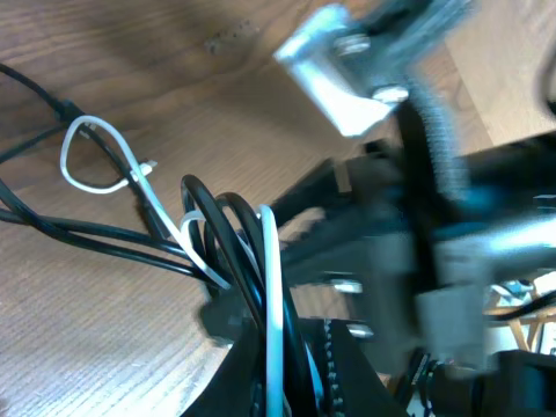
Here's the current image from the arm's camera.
From the camera's viewpoint, the farther of pixel column 432, row 160 and pixel column 162, row 277 is pixel column 162, row 277.
A string stretched from pixel column 162, row 277 to pixel column 352, row 293 would measure 216 mm.
Behind pixel column 452, row 346, at a greater camera distance, sits pixel column 172, row 190, by 206 mm.
The image puts pixel column 388, row 105 at a depth of 123 mm.
From where the picture was taken, pixel column 257, row 366 is about 72 mm away.
